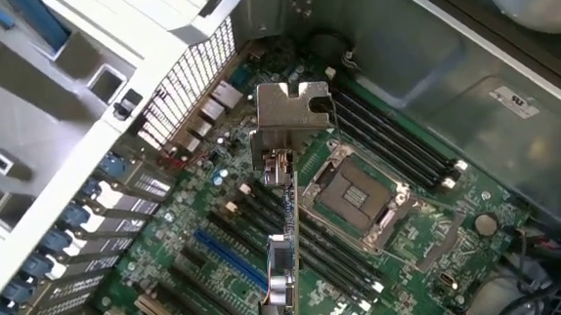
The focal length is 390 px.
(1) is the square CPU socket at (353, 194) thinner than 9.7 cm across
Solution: yep
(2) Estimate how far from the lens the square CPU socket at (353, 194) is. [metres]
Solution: 0.361
